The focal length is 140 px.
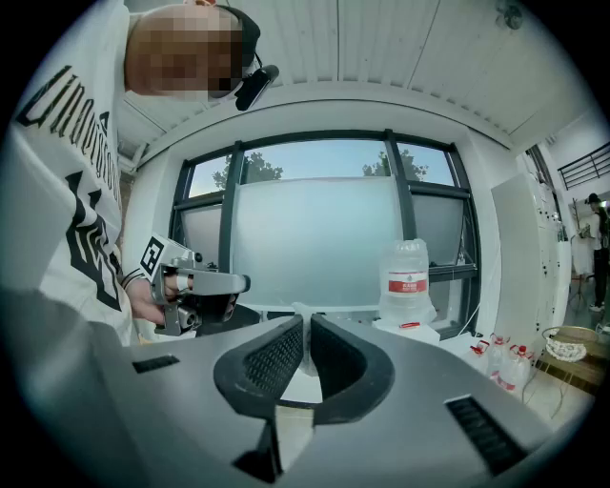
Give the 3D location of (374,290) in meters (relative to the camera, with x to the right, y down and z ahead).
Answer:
(0.621, 0.423, 1.202)

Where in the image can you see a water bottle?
[410,279]

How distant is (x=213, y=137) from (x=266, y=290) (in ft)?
6.521

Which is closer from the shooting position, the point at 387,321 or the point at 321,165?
the point at 387,321

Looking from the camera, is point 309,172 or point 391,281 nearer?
point 391,281

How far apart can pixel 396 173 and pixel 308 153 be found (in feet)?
3.138

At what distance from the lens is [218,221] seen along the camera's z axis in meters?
1.504

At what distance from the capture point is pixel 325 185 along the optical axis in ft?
4.397

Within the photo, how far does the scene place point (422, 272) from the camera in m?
0.598

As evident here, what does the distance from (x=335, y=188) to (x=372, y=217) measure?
0.451 metres

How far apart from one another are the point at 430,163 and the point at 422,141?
30.5cm

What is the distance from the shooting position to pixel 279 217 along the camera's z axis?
4.529 ft

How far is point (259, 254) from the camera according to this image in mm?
1385

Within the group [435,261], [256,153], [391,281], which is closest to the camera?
[391,281]

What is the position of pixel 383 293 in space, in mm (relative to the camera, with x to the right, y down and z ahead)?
(435, 276, 723)

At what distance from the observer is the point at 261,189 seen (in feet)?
4.730

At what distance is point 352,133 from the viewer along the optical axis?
4.506 feet

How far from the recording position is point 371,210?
125.2 cm
